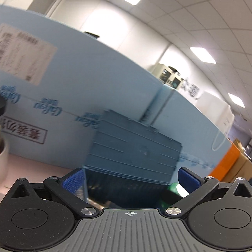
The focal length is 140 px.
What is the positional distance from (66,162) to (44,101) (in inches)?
5.88

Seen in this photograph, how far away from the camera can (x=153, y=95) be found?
298mm

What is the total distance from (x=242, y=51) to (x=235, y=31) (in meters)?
0.518

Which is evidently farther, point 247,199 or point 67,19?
point 67,19

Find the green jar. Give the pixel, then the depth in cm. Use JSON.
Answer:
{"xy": [176, 189], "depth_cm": 29.2}

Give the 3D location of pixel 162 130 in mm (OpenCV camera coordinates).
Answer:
(80, 10, 318)

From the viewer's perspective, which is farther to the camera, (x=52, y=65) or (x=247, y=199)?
(x=52, y=65)

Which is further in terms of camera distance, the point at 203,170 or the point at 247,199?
the point at 203,170

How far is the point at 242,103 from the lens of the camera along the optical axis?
12.186 ft

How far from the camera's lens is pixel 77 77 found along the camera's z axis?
229mm

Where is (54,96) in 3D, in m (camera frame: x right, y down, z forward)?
(-0.125, -0.054, 0.229)

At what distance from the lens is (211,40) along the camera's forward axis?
7.107ft

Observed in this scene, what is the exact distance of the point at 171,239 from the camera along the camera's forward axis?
0.130 ft

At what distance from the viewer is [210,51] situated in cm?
263.6

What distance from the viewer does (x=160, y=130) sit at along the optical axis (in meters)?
0.316

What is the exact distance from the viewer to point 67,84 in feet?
0.748

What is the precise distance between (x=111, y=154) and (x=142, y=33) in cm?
406.9

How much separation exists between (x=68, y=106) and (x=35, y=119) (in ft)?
0.236
